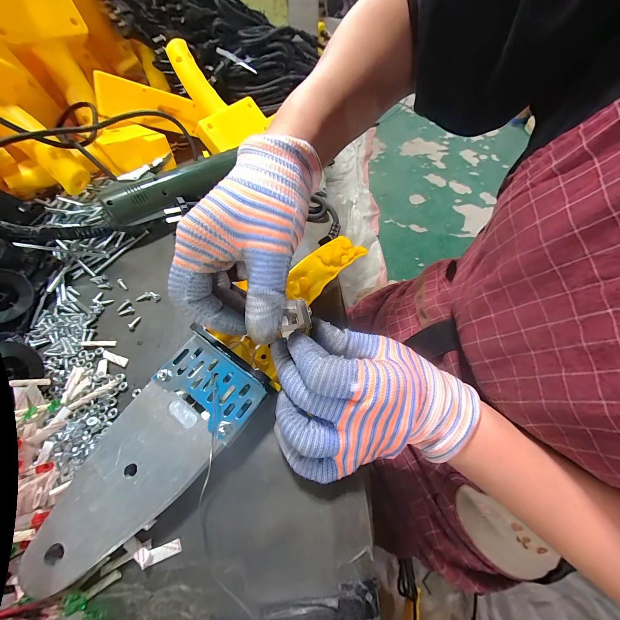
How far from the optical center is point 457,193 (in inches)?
61.87

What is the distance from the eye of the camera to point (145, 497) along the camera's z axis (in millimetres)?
169

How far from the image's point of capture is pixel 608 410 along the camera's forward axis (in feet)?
0.462

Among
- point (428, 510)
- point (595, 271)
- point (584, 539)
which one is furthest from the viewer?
point (428, 510)

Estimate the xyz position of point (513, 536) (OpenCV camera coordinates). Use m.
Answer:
(0.185, 0.206, 0.250)

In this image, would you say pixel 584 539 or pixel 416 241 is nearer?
pixel 584 539

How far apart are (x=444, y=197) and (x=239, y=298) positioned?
168.6 cm

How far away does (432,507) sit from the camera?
0.274m

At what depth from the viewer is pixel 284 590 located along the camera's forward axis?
0.163 meters

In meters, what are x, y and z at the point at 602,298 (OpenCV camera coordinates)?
(0.155, -0.006, 0.145)

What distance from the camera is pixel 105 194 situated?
0.289 m

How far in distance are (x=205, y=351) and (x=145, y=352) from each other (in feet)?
0.231

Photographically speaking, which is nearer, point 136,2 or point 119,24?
point 119,24

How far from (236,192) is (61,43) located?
16.14 inches

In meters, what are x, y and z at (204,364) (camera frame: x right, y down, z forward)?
(-0.080, 0.041, 0.209)

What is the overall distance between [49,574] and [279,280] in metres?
0.208

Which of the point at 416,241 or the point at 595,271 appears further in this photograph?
the point at 416,241

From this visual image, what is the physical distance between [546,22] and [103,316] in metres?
0.390

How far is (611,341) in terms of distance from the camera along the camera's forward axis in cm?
14.1

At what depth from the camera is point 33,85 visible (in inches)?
12.88

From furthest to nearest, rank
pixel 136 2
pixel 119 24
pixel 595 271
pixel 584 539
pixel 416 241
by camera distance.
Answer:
pixel 416 241 → pixel 136 2 → pixel 119 24 → pixel 584 539 → pixel 595 271

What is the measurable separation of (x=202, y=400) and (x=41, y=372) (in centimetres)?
14.7

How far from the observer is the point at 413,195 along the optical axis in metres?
1.540
